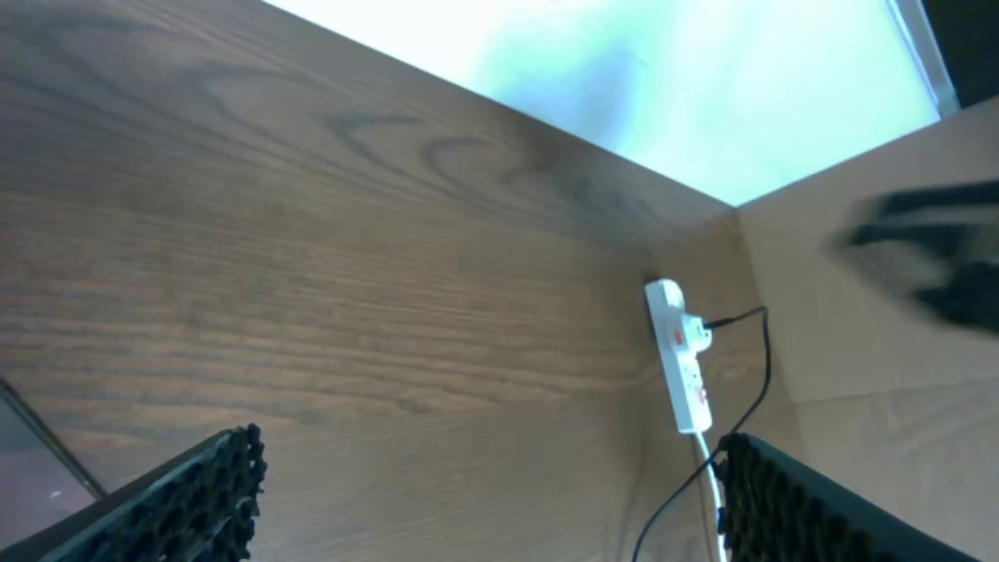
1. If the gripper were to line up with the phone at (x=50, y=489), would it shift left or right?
left
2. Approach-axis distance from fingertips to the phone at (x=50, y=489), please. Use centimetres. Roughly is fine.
11
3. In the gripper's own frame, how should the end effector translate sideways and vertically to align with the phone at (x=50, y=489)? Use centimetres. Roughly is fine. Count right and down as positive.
(-22, 13)
